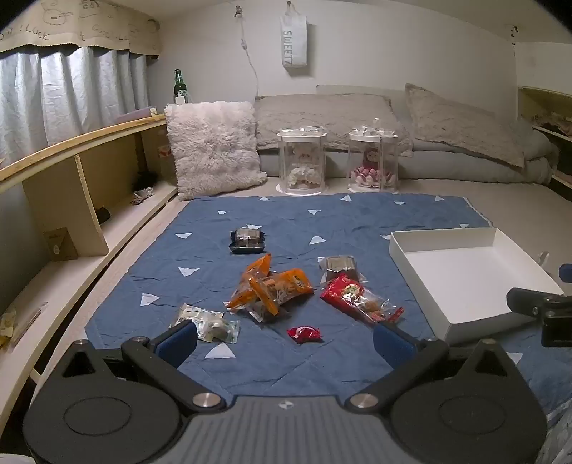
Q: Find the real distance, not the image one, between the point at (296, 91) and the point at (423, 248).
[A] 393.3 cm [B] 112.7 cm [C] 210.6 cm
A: B
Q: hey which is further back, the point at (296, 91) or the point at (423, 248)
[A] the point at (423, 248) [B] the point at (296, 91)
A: B
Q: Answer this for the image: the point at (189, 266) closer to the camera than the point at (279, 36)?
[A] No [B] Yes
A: B
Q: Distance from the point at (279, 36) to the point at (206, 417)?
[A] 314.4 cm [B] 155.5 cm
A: B
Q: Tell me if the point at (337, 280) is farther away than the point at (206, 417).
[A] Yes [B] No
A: A
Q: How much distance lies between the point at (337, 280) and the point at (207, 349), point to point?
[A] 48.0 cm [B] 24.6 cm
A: B
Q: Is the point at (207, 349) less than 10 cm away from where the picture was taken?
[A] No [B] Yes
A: A
